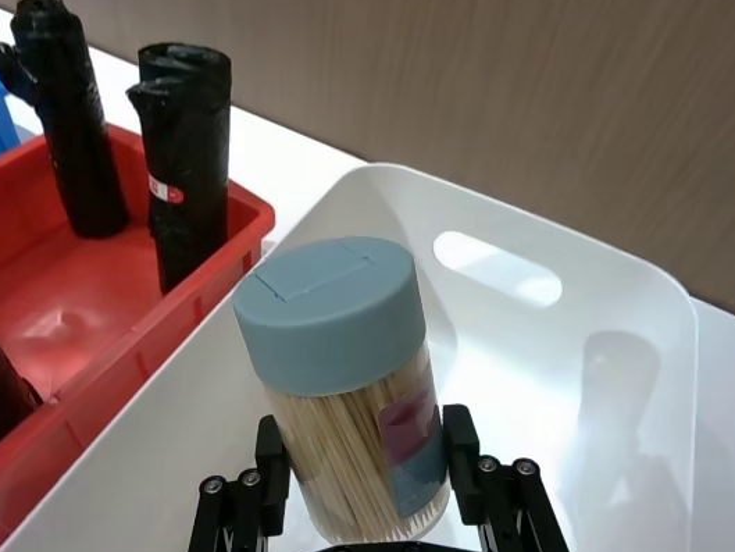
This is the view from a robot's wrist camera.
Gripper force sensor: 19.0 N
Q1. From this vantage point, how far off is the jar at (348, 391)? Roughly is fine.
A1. about 124 mm

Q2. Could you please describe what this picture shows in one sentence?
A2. A black gripper holds a clear jar of thin wooden sticks with a blue-grey lid over a white bin, next to a red bin with dark wrapped objects in it.

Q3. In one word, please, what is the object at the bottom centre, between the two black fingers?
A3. Jar

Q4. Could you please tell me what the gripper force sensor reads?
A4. The gripper force sensor reads 19.0 N.

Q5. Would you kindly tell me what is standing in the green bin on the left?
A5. The bin is red, not green.

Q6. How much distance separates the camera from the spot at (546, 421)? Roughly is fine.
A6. about 341 mm

